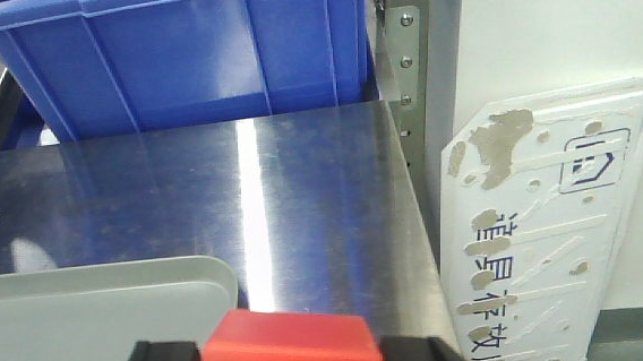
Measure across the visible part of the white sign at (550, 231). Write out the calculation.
Real size ≈ 30.9 cm
Edge pixels: (443, 231), (620, 231)
Size in pixels = 620 - 443 = 177 px
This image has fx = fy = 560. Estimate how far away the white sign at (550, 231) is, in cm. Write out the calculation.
Depth = focal length × real size / size in pixels = 560 × 30.9 / 177 = 97.8 cm
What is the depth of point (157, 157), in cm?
51.5
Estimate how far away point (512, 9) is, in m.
0.681
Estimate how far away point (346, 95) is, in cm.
54.7
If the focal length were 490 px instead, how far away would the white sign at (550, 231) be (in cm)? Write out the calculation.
Depth = focal length × real size / size in pixels = 490 × 30.9 / 177 = 85.5 cm
